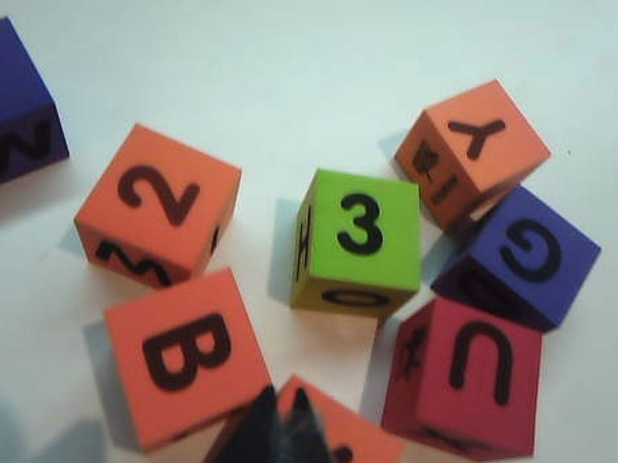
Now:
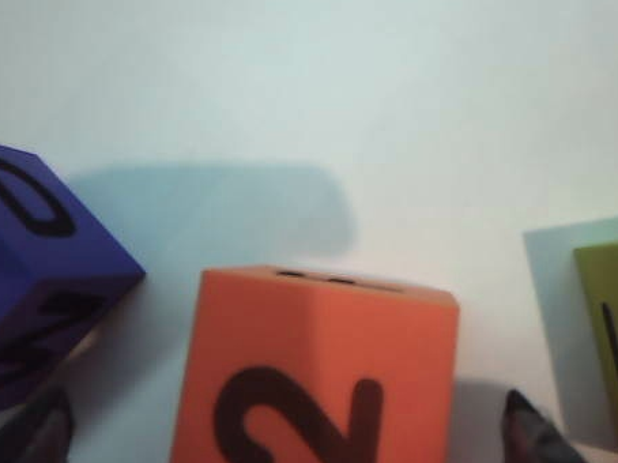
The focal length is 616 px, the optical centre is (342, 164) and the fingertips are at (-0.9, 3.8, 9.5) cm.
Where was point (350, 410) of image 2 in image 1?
[183, 192]
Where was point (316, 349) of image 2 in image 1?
[175, 166]
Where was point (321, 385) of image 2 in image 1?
[173, 178]
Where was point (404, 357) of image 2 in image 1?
[213, 180]
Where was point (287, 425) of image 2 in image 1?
[152, 190]
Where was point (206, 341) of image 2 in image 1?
[124, 152]
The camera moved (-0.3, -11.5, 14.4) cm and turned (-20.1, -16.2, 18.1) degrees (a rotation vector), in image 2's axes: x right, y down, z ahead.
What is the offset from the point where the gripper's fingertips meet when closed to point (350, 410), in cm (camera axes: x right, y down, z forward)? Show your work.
Match in image 1: (183, 192)
Lens distortion: small
With the camera's turn undone = (183, 192) rotated by (20.1, 16.2, -18.1) degrees = (339, -4)
Disparity in y = -4 - 410 = -414 px
Pixels from centre = -4 - 164 = -168 px
Depth = (focal length * move down - pixels from centre * move ahead) / disparity = (616 * (-11.5) - (-168) * 14.4) / (-414) = (-7084 - (-2419.2)) / (-414) = -4664.8 / (-414) = 11.3 cm
Right of the camera = (x - centre x) * depth / focal length = (350 - 342) * 11.3 / 616 = 0.1 cm
Down from the camera = (y - centre y) * depth / focal length = (410 - 164) * 11.3 / 616 = 4.5 cm
Offset = (right, down, depth) - fingertips = (0.1, 4.5, 11.3) - (-0.9, 3.8, 9.5) = (1.0, 0.7, 1.8) cm
Is that point where the fingertips would close? maybe
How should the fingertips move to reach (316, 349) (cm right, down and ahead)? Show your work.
Match in image 1: (175, 166)
Lens distortion: small
With the camera's turn undone = (175, 166) rotated by (20.1, 16.2, -18.1) degrees = (322, -26)
Disparity in y = -26 - 349 = -375 px
Pixels from centre = -26 - 164 = -190 px
Depth = (focal length * move down - pixels from centre * move ahead) / disparity = (616 * (-11.5) - (-190) * 14.4) / (-375) = (-7084 - (-2736)) / (-375) = -4348 / (-375) = 11.6 cm
Right of the camera = (x - centre x) * depth / focal length = (316 - 342) * 11.6 / 616 = -0.5 cm
Down from the camera = (y - centre y) * depth / focal length = (349 - 164) * 11.6 / 616 = 3.5 cm
Offset = (right, down, depth) - fingertips = (-0.5, 3.5, 11.6) - (-0.9, 3.8, 9.5) = (0.4, -0.3, 2.1) cm
Is that point where the fingertips would close? no
